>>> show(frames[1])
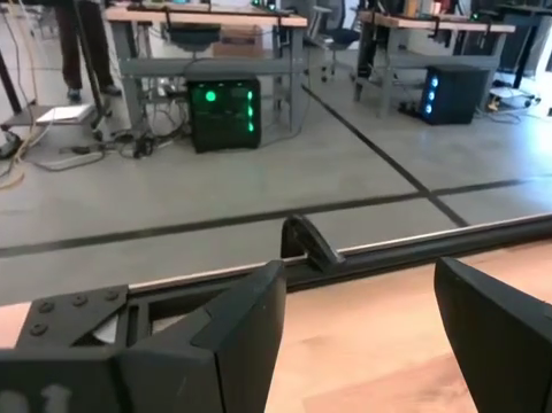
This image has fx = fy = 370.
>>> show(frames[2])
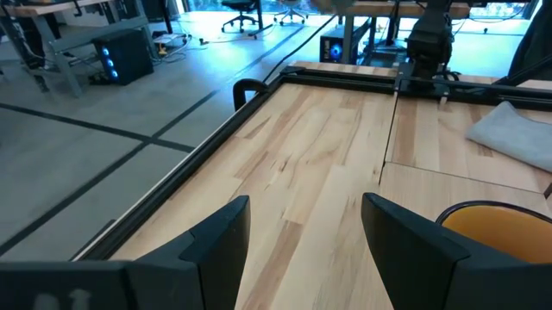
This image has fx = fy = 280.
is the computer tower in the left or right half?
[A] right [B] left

[B]

